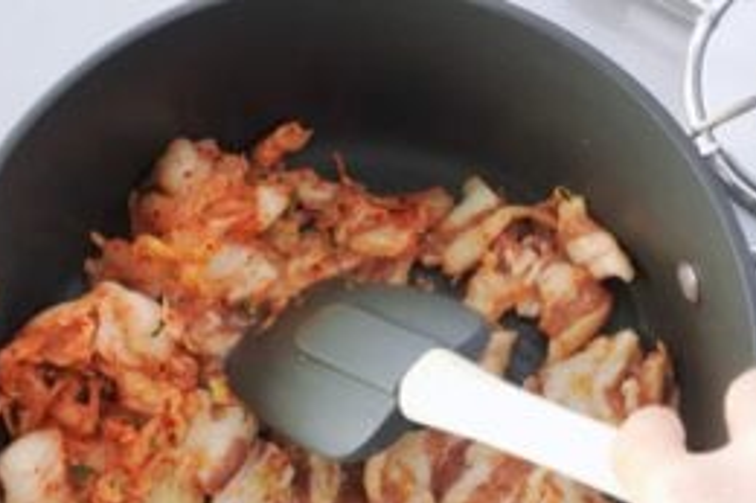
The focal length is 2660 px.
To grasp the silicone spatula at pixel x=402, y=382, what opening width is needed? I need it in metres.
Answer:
Maybe 0.051 metres.
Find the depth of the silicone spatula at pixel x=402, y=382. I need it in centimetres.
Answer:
About 79.5 centimetres from the camera.
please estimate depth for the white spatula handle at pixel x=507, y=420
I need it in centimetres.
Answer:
73.8 centimetres from the camera.
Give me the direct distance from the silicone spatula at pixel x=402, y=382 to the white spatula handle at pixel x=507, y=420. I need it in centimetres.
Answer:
~6.4 centimetres
